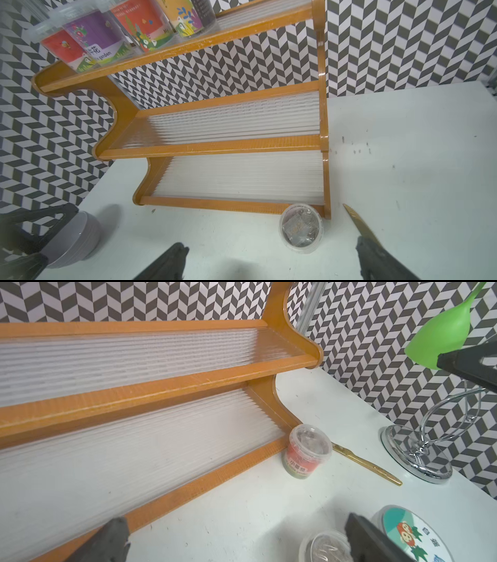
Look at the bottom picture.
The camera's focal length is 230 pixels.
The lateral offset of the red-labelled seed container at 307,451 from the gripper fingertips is 13.2 centimetres right.
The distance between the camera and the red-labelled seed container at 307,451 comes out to 35.3 centimetres.
